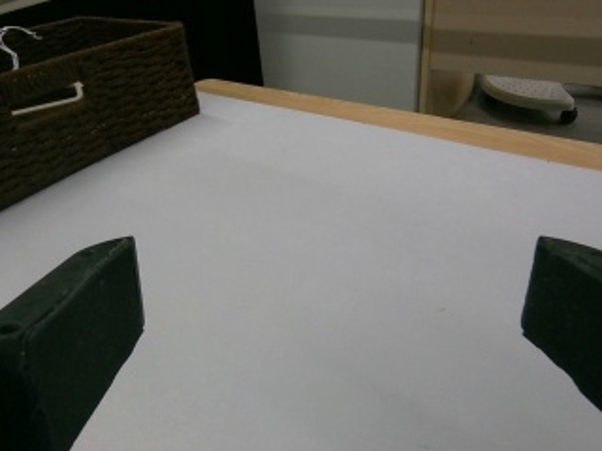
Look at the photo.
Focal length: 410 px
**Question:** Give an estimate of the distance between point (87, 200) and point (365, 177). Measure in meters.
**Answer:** 0.286 meters

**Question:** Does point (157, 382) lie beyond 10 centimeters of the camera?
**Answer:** Yes

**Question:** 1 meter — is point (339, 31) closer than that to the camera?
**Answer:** No

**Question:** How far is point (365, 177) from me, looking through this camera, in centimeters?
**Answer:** 39.8 centimeters

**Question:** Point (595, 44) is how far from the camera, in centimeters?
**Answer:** 115.0 centimeters

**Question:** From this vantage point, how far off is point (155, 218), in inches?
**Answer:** 14.9 inches

